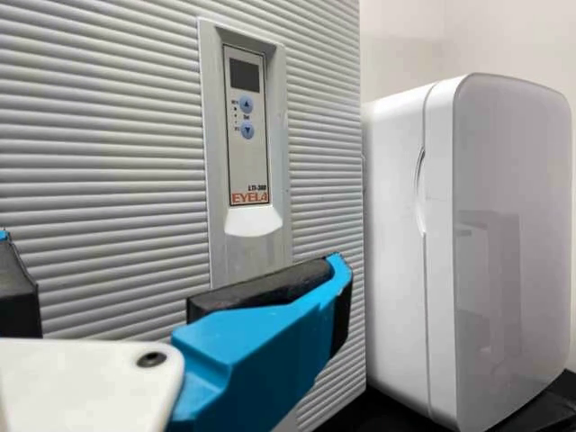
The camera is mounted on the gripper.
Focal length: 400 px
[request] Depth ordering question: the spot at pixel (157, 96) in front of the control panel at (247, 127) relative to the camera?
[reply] Yes
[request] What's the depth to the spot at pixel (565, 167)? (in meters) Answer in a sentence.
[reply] From the viewpoint of this photo, the spot at pixel (565, 167) is 0.409 meters away.
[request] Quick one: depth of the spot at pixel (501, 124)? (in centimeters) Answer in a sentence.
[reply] The camera is separated from the spot at pixel (501, 124) by 34.9 centimeters.
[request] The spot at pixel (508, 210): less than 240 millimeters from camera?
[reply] No
